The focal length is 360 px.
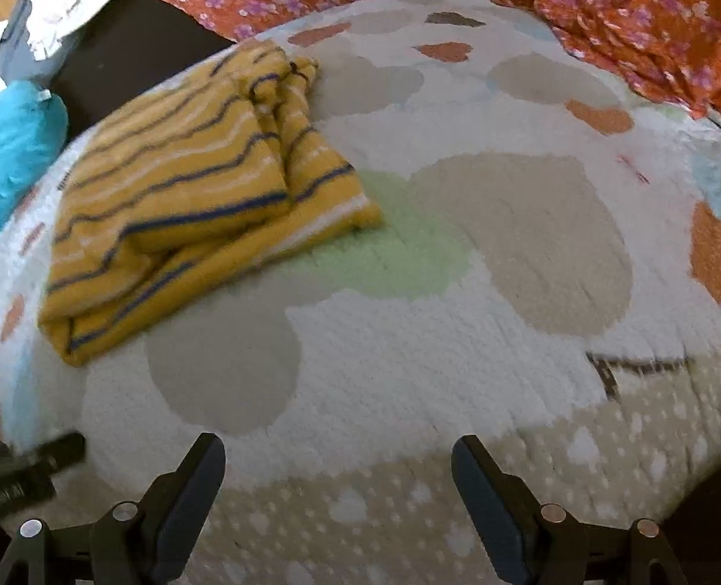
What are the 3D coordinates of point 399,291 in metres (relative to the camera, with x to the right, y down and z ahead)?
(0.017, -0.001, 0.162)

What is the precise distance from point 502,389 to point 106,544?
137 millimetres

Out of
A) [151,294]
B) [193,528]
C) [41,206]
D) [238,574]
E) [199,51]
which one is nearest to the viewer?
[193,528]

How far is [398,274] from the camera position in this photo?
16.7cm

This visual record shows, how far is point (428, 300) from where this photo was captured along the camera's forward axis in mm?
156

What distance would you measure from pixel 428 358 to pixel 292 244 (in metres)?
0.084

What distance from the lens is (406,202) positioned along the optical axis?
0.193 m

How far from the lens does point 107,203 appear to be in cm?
18.1

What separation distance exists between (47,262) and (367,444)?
0.376 metres

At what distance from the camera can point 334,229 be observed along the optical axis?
0.176 metres

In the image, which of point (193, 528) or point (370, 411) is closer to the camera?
point (193, 528)

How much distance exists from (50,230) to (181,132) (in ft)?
0.975

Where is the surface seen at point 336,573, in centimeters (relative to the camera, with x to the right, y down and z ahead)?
(-0.8, 10.6, 10.7)

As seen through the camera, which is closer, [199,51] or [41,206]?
[41,206]

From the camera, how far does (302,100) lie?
238 millimetres

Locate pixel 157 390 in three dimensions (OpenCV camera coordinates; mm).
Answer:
(-103, 47, 157)

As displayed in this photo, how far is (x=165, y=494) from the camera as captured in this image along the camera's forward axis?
0.229ft

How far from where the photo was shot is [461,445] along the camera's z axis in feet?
0.332

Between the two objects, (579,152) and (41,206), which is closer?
(579,152)

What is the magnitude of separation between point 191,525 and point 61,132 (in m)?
0.758

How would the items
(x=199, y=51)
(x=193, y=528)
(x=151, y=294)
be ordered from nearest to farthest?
(x=193, y=528), (x=151, y=294), (x=199, y=51)

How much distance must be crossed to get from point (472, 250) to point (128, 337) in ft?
0.635

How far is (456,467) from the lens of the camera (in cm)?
10.3
